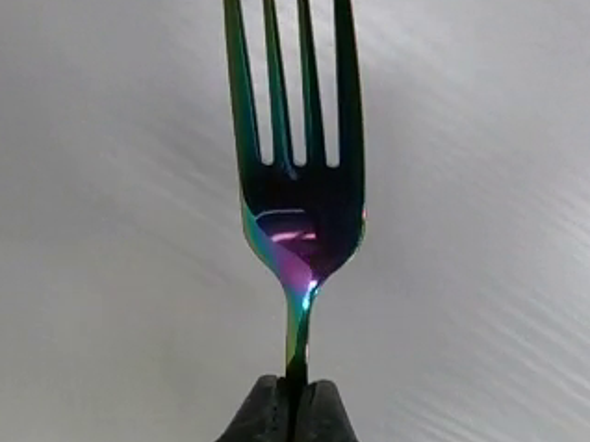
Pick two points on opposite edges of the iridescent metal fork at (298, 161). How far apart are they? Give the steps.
True span ≈ 2.3 cm
Endpoints: (237, 167), (363, 155)
Span in the image = sqrt((363 - 237)^2 + (167 - 155)^2) = 127 px
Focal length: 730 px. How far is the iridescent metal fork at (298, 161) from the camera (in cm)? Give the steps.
Depth = focal length * true span / span in the image = 730 * 2.3 / 127 = 13.2 cm
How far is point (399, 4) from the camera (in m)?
0.166
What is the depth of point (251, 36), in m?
0.170
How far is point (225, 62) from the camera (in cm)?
17.1
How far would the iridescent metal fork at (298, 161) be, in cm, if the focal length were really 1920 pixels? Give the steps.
Depth = focal length * true span / span in the image = 1920 * 2.3 / 127 = 34.8 cm
